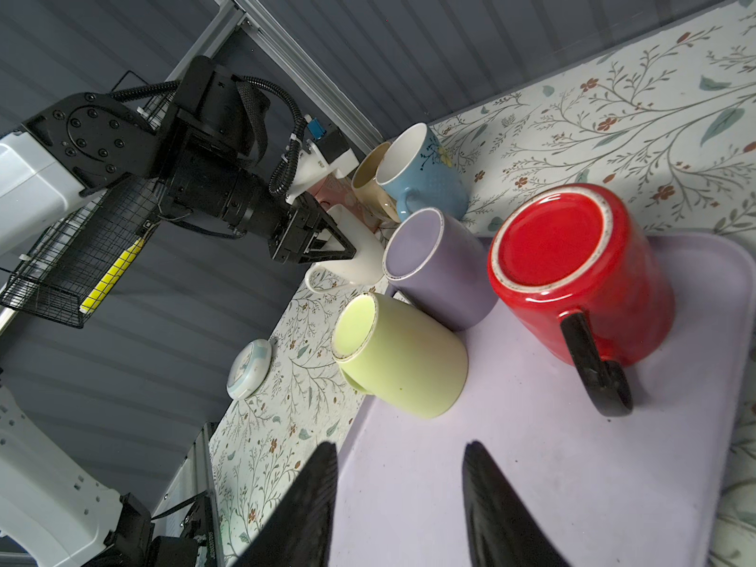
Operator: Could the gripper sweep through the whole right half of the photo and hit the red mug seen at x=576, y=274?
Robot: Yes.
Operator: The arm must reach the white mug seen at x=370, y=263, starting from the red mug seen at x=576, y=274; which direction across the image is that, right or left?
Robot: Left.
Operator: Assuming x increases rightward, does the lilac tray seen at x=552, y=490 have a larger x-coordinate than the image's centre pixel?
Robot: Yes.
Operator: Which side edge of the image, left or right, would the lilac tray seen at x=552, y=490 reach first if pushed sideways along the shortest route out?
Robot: Right.
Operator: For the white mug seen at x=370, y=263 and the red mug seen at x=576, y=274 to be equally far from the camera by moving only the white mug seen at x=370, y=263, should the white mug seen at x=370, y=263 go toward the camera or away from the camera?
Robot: Toward the camera.
